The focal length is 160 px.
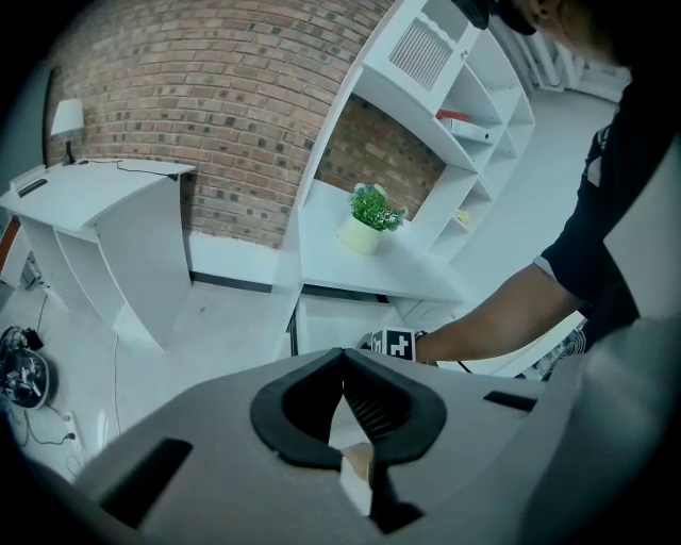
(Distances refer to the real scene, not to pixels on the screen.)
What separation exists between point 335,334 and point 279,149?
2.674ft

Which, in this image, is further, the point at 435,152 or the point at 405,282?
the point at 435,152

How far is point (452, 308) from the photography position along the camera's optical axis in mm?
588

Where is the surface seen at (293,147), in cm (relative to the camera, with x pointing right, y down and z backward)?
(-22.1, -56.9, -63.0)

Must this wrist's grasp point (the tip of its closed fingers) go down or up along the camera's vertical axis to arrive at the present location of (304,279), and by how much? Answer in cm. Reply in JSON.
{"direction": "up", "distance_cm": 3.5}

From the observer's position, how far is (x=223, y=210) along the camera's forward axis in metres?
0.723

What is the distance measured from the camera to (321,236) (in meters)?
0.436

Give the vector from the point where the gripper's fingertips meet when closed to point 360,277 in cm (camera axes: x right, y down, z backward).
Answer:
(3.6, -3.6, -25.5)

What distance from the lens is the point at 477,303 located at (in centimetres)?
67.6

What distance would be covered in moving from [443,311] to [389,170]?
2.527 feet

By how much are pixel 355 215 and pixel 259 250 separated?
28.72 inches

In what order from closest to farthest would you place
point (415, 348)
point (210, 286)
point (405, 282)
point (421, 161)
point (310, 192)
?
1. point (415, 348)
2. point (405, 282)
3. point (310, 192)
4. point (421, 161)
5. point (210, 286)

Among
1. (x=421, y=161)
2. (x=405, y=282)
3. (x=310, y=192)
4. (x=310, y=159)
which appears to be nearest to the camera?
(x=405, y=282)

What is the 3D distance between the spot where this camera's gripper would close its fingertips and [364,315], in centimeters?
42.5

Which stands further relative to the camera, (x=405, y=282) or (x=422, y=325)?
(x=422, y=325)

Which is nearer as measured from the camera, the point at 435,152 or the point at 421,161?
the point at 435,152

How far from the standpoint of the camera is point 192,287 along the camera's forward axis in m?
0.835

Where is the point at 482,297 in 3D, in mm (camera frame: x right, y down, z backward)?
(1000, 198, -913)

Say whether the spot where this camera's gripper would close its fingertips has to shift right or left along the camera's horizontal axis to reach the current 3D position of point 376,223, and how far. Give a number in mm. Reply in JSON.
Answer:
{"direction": "right", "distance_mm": 89}

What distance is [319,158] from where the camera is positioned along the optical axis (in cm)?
45.1

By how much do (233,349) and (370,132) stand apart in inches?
52.47

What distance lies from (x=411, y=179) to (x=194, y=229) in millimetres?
1318

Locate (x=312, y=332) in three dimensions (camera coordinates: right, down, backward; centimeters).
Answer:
(-8.0, 17.9, -43.4)

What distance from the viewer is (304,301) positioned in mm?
403

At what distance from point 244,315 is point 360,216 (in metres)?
0.917

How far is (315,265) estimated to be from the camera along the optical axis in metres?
0.325

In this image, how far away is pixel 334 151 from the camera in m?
0.684
